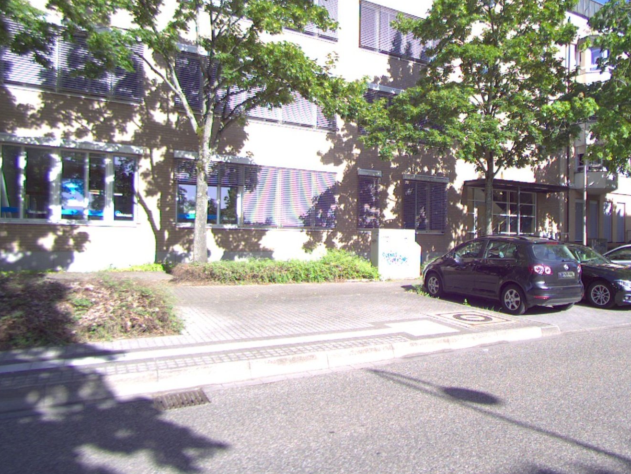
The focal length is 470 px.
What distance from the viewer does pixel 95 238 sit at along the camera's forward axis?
16369 millimetres

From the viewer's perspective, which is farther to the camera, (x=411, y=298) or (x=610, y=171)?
(x=610, y=171)

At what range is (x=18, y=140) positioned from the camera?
15.6 meters

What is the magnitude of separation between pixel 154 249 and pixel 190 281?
18.2 feet

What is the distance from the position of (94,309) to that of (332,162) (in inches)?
550

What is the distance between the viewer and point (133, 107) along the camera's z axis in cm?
1682

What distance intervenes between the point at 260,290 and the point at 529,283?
19.2 ft

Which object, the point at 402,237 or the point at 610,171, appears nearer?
the point at 402,237

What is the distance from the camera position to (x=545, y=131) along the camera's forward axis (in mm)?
17031

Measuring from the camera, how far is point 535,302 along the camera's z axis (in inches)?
413

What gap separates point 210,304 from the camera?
8.99 meters

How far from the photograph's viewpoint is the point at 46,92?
15.8 m

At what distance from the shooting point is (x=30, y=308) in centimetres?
657

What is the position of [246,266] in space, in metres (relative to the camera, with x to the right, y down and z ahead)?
(-1.84, 0.78, 13.17)

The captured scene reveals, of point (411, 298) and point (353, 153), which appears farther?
point (353, 153)

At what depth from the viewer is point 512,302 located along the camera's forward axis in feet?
30.9

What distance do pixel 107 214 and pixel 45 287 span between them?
404 inches

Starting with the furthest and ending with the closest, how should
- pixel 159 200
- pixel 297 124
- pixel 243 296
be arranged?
pixel 297 124
pixel 159 200
pixel 243 296

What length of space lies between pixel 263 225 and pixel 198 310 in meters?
10.5

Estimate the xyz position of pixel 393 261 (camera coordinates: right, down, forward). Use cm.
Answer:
(253, 75, 1511)

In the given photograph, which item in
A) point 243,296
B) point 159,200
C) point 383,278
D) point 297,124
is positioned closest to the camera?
point 243,296

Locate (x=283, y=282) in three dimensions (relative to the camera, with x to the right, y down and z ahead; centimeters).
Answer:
(-80, 112, 1233)

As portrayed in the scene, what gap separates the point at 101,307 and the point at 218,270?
20.0ft
